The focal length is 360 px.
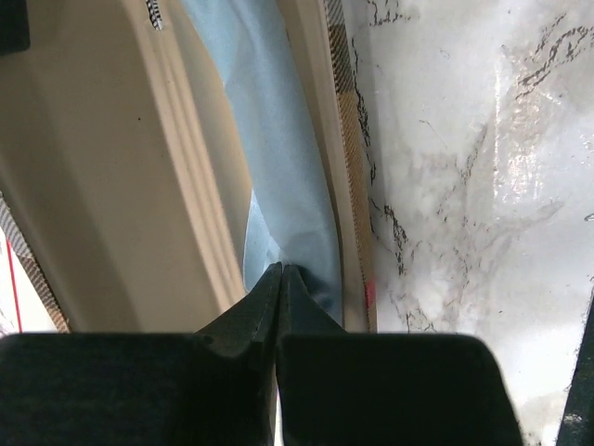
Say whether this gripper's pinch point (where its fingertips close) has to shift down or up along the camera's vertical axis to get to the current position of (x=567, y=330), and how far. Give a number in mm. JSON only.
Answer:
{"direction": "down", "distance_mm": 20}

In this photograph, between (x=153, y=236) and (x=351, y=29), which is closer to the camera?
(x=351, y=29)

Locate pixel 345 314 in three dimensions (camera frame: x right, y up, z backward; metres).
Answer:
(0.019, -0.036, -0.150)

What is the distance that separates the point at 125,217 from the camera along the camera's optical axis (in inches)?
5.19

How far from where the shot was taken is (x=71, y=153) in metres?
0.12

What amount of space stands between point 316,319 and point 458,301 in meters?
0.08

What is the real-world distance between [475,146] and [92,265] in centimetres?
13.4

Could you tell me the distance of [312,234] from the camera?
0.450 feet

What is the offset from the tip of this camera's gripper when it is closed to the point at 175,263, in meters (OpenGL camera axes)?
(-0.045, 0.004, -0.001)

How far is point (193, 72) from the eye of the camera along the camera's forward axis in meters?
0.13

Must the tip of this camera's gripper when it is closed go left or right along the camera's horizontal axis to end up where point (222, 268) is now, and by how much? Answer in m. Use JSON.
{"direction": "left", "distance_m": 0.028}

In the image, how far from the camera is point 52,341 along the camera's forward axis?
3.3 centimetres

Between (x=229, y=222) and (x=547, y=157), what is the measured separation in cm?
11.6

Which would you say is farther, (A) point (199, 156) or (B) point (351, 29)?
(A) point (199, 156)

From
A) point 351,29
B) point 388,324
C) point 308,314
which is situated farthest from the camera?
point 388,324

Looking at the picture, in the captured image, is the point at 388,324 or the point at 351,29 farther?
the point at 388,324

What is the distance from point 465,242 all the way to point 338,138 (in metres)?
0.06

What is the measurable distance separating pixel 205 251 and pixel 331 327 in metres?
0.09

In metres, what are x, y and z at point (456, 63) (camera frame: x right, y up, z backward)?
(0.047, 0.049, -0.108)

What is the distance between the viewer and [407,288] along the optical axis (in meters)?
0.15

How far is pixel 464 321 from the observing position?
0.15 metres

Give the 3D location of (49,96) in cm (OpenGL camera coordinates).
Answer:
(-7.5, 3.9, -10.7)

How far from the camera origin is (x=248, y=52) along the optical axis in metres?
0.11

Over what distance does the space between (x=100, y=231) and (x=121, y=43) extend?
0.06m

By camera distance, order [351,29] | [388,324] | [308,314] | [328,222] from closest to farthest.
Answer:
[308,314] < [351,29] < [328,222] < [388,324]

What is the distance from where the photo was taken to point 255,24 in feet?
0.35

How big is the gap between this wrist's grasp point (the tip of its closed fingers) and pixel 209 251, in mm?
35
